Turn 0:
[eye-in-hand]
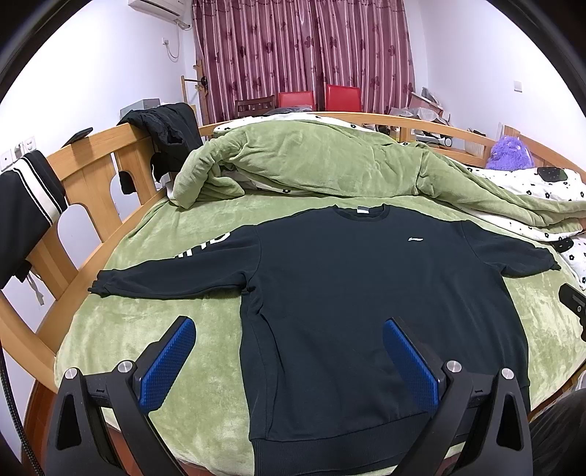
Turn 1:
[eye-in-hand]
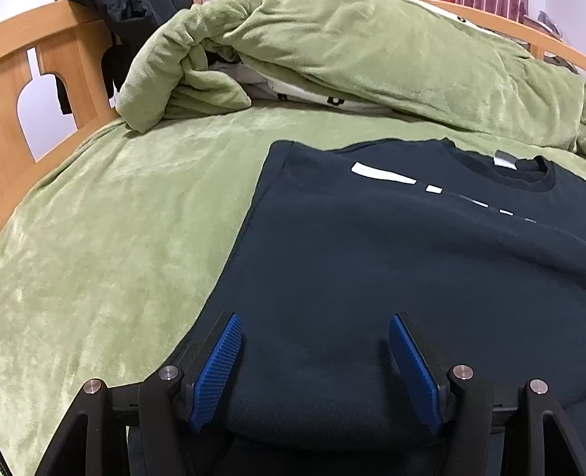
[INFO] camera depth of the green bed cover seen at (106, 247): 23.0 cm.
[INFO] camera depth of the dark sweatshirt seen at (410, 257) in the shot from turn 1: 16.9 cm.
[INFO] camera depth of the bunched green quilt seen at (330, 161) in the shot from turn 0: 72.8 cm.
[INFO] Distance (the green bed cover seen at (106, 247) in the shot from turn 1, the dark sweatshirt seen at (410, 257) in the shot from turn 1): 26.6 cm.
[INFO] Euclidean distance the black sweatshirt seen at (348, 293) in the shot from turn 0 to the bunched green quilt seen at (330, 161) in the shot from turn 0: 51.7 cm.
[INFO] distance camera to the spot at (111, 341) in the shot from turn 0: 31.8 cm.
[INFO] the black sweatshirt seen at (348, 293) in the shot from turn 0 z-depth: 39.5 cm.
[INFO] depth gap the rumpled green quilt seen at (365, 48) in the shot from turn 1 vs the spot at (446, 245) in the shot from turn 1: 19.2 cm.
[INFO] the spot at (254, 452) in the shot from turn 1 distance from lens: 9.9 cm.
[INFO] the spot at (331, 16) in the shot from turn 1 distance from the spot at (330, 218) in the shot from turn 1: 39.7 cm.
